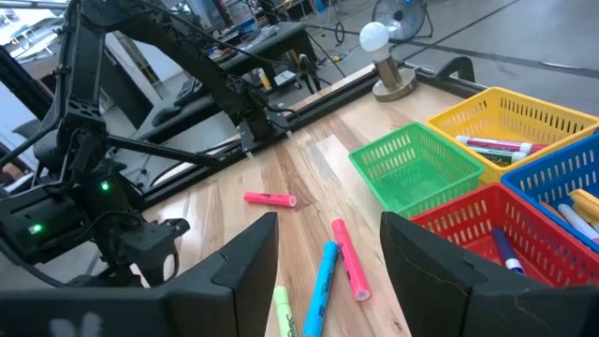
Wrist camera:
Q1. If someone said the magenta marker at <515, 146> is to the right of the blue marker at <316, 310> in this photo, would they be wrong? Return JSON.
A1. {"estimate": "no"}

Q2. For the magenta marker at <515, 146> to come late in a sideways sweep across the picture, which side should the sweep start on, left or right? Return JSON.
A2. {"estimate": "left"}

